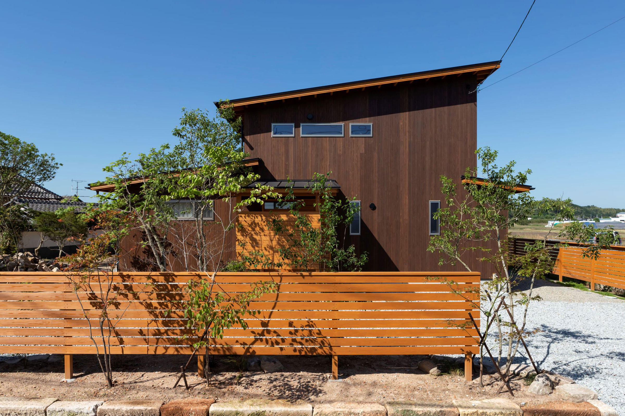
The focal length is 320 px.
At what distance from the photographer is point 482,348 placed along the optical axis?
3865 mm

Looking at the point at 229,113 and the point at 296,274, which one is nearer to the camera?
the point at 296,274

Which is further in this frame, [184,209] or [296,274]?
[184,209]

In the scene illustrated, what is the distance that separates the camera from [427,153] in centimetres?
985

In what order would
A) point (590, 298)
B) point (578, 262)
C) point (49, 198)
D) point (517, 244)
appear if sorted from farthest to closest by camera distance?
point (49, 198) → point (517, 244) → point (578, 262) → point (590, 298)

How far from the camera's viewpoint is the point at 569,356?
4789mm

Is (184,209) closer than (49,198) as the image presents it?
Yes

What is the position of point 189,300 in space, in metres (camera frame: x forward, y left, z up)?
(3.76, 1.47, -1.11)

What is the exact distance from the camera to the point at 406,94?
9.98 m

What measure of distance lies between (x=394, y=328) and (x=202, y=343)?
88.4 inches

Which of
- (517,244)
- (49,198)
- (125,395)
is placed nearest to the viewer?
(125,395)

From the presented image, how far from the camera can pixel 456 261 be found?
974cm

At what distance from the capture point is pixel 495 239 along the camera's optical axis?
5.45 metres

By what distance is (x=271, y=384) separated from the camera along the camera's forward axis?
3742mm

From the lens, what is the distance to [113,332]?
383 centimetres

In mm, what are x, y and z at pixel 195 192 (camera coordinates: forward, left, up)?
(4844, 1798, 242)

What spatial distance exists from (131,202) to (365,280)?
6147 millimetres

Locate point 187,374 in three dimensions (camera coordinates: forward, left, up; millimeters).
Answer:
(3998, 1580, -2111)

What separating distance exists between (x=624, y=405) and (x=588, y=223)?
6.64ft

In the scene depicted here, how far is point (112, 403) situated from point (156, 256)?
361cm

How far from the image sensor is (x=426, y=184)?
9773 millimetres

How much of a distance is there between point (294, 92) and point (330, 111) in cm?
125

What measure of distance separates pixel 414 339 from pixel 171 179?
19.3 ft
